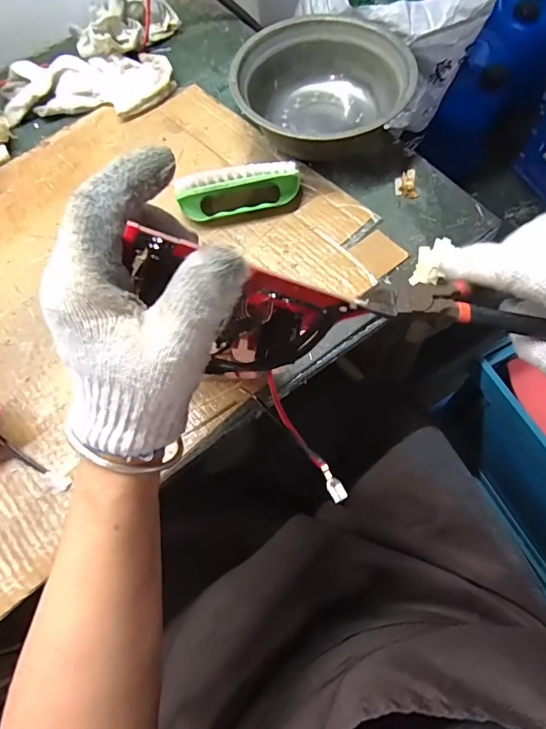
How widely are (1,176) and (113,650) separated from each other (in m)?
0.508

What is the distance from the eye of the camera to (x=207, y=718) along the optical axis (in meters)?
0.397

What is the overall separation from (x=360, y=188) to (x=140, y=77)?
30.3 centimetres

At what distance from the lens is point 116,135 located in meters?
0.533

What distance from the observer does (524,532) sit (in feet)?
2.366

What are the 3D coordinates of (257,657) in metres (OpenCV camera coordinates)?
(-0.013, 0.254, 0.402)

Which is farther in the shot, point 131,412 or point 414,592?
point 414,592

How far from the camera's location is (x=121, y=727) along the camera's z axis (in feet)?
0.783

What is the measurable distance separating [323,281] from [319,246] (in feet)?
0.139

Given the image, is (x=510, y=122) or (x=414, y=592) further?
(x=510, y=122)

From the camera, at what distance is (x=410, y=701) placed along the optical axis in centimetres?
20.1

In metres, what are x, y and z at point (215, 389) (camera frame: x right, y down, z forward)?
(-0.051, 0.021, 0.401)

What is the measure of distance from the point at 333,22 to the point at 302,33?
3.6 centimetres

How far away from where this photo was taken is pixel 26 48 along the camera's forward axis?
635 millimetres

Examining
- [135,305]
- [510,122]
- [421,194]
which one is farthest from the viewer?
[510,122]

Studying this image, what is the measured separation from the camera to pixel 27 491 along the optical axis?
1.234 ft

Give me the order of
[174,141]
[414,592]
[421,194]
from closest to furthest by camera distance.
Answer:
[414,592], [421,194], [174,141]

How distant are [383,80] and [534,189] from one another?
114.6 centimetres

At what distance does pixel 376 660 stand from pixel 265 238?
36.1 cm

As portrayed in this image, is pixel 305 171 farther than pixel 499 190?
No

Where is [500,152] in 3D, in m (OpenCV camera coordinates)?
(0.717, -0.669, 1.384)

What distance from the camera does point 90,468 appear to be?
23.4 cm

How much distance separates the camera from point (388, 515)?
1.614 ft
